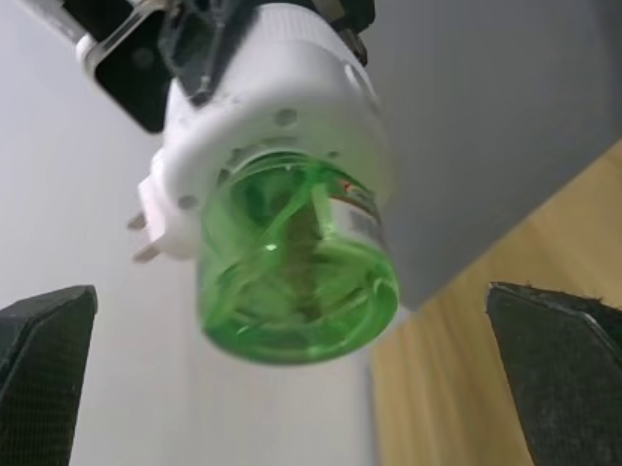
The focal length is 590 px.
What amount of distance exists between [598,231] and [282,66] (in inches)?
14.59

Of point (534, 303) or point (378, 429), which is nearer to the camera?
point (534, 303)

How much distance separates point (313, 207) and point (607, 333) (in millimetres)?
68

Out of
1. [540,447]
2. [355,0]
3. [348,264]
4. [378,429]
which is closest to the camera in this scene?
[540,447]

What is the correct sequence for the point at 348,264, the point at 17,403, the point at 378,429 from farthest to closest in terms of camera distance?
1. the point at 378,429
2. the point at 348,264
3. the point at 17,403

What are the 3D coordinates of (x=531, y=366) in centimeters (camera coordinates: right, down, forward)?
(3.4, 2.0, 9.3)

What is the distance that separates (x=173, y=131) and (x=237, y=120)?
0.020m

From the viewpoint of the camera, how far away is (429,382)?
1.589 ft

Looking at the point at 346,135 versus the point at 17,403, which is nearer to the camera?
the point at 17,403

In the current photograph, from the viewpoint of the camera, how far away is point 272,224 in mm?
131

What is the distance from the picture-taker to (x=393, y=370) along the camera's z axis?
0.543m

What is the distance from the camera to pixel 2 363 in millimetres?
66

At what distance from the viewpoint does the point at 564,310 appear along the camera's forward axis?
0.086 m

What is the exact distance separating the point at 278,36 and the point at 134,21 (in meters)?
0.108

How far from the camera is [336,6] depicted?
202 millimetres

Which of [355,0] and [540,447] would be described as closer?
[540,447]

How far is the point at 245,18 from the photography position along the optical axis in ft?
0.502

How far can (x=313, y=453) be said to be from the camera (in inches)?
17.23

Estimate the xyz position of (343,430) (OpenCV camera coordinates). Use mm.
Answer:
(27, 162, 484)

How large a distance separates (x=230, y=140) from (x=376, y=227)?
0.128 feet

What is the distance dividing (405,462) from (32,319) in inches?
16.37

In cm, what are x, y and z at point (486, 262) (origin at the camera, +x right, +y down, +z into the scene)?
(15.2, 2.6, 53.5)

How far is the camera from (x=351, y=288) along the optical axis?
5.34 inches
